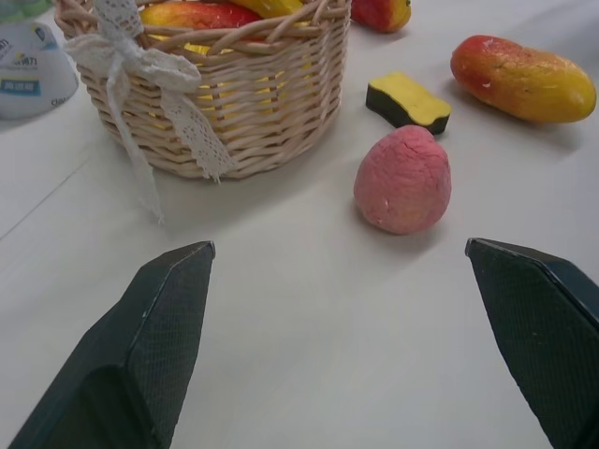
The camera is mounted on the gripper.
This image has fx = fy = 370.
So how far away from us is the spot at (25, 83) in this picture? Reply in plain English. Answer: I'd say 33.2 cm.
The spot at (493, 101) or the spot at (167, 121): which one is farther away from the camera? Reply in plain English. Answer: The spot at (493, 101).
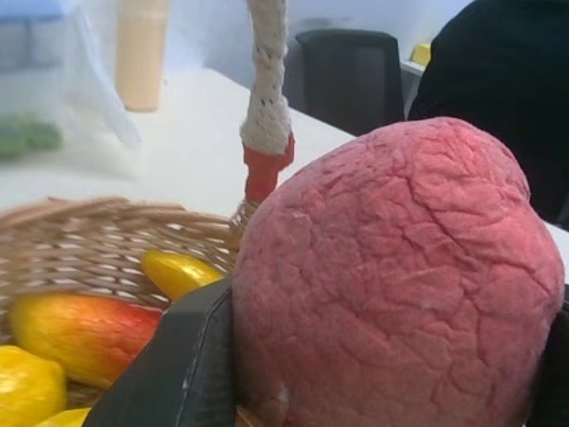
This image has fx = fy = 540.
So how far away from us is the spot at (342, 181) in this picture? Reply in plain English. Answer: I'd say 8.3 cm.
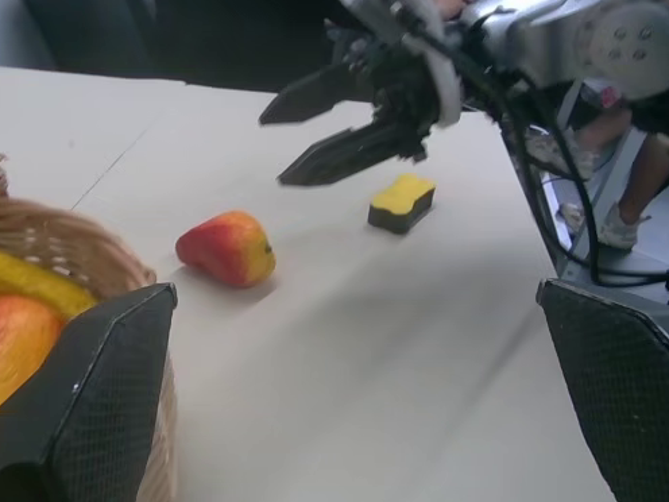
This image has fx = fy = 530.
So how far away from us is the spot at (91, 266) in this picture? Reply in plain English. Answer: I'd say 26.9 cm.
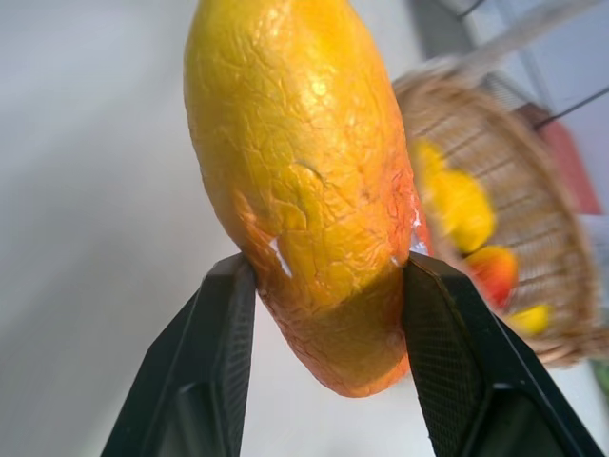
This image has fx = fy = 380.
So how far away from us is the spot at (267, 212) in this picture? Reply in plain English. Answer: I'd say 7.3 cm.
